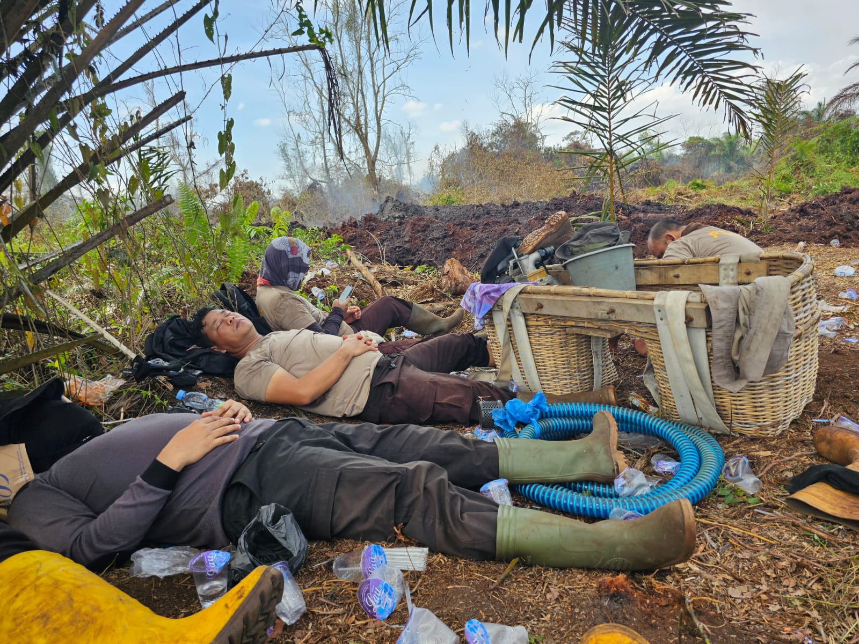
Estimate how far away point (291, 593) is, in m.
1.716
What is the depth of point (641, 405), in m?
3.199
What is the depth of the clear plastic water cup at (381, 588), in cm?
165.6
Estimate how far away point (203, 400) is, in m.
3.145
